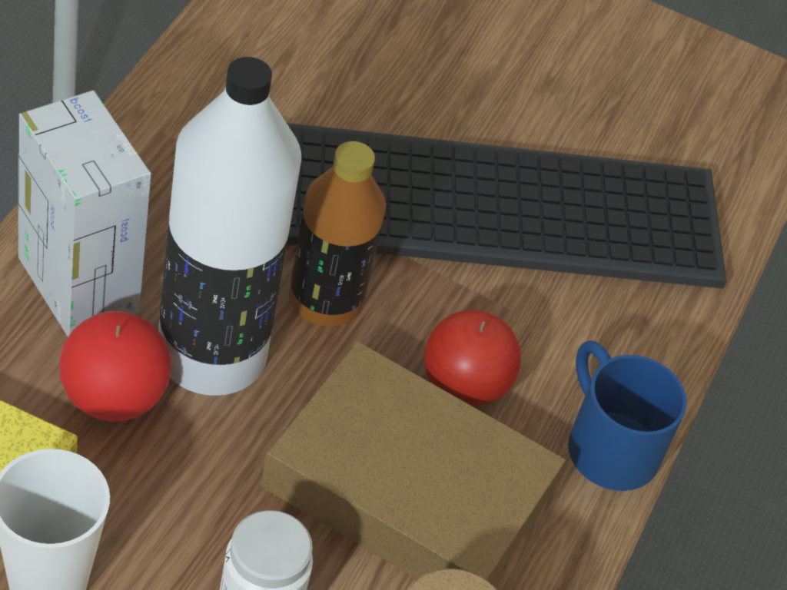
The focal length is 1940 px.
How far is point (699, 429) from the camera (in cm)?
244.3
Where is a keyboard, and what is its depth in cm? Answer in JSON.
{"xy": [531, 207], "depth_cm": 166.6}
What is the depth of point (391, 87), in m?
1.757
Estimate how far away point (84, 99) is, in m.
1.457
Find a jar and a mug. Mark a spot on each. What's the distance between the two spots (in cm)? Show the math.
Jar: pixel (268, 554), depth ~ 131.4 cm
Mug: pixel (633, 406), depth ~ 154.7 cm
Offset across the image ~ 29.0 cm
Depth offset = 154.7 - 131.4 = 23.3 cm
Total distance = sqrt(offset across the image**2 + depth offset**2) = sqrt(29.0**2 + 23.3**2) = 37.2 cm
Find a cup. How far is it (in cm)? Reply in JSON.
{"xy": [51, 515], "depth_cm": 137.2}
